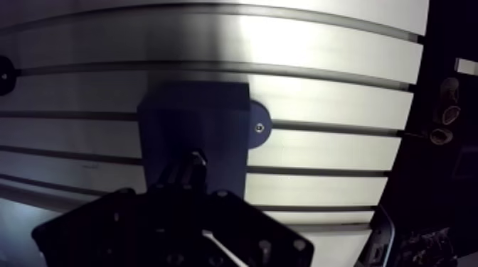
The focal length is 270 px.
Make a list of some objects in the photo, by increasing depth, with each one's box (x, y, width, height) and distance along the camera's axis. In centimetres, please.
white slatted panel: [0, 13, 423, 70]; 21.3 cm
white slatted panel: [0, 71, 413, 58]; 23.6 cm
white slatted panel: [0, 119, 400, 51]; 25.8 cm
white slatted panel: [0, 151, 146, 41]; 28.0 cm
white slatted panel: [245, 174, 142, 33]; 28.1 cm
white slatted panel: [265, 211, 108, 13]; 29.9 cm
white slatted panel: [302, 230, 69, 37]; 30.7 cm

